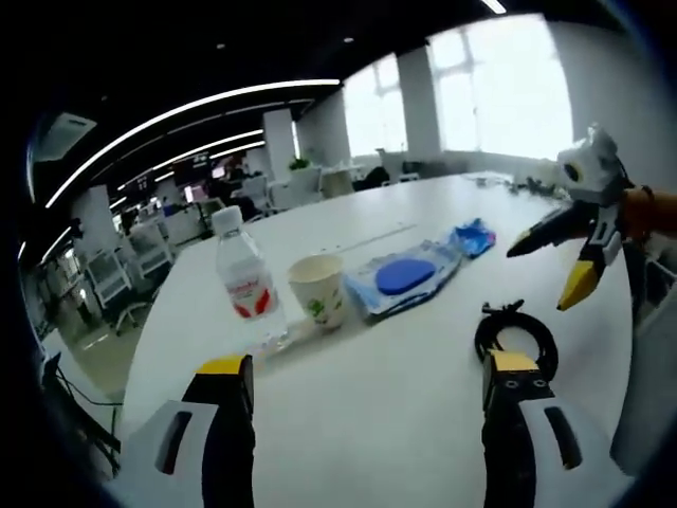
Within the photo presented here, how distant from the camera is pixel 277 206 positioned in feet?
8.861

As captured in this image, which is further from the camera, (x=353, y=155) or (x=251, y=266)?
(x=353, y=155)

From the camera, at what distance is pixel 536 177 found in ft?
3.803

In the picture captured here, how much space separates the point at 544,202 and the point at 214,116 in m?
5.536

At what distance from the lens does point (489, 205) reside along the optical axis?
2.285 ft

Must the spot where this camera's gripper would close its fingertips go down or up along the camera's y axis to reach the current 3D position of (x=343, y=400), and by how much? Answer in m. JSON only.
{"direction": "down", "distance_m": 0.085}

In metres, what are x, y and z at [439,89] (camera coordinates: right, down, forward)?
(1.019, -2.214, 2.150)

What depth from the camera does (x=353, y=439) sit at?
14.8 cm

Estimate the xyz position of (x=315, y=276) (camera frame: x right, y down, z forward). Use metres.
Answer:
(-0.057, 0.021, 0.280)

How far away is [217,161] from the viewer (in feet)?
14.934

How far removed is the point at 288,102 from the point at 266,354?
5740 millimetres

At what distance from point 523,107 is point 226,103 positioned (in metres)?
5.187

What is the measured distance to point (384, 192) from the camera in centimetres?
104.1

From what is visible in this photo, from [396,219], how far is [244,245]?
50.2 cm

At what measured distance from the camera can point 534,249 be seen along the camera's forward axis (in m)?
0.230

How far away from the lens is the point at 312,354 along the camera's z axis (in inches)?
9.72

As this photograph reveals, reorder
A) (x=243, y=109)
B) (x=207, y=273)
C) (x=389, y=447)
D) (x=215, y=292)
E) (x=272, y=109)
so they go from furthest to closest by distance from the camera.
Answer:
(x=272, y=109)
(x=243, y=109)
(x=207, y=273)
(x=215, y=292)
(x=389, y=447)

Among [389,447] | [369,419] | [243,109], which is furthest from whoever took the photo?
[243,109]

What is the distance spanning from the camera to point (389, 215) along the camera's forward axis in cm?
69.3

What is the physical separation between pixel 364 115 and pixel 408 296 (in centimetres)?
418.0

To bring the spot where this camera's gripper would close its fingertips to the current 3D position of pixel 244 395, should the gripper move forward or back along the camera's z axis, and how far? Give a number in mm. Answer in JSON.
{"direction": "back", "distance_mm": 52}

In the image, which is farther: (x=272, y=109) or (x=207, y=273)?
(x=272, y=109)

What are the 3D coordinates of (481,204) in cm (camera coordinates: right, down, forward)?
(43.7, -20.1, 71.0)

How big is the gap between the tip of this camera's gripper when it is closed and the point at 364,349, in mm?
132

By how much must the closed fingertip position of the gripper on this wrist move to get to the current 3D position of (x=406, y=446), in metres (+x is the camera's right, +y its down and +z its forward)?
(0.041, 0.104, 0.012)

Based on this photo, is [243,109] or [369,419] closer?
[369,419]

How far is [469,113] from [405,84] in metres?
1.170
